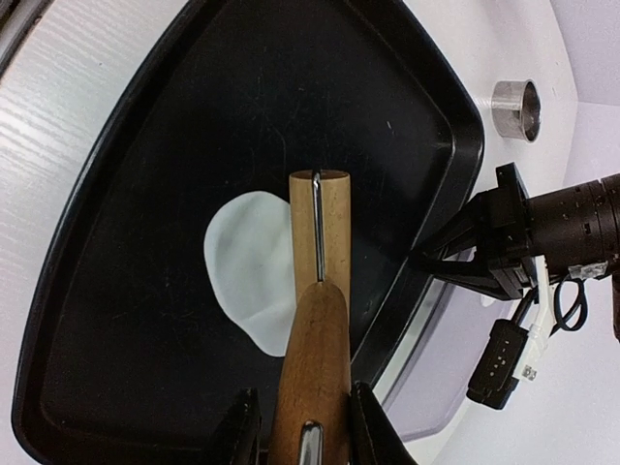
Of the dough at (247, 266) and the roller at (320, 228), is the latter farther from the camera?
No.
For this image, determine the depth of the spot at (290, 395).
8 cm.
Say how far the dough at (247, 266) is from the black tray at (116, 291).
7 cm.
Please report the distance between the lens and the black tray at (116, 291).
14 cm.
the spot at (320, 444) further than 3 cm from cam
Yes.
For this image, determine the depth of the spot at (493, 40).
28 cm.
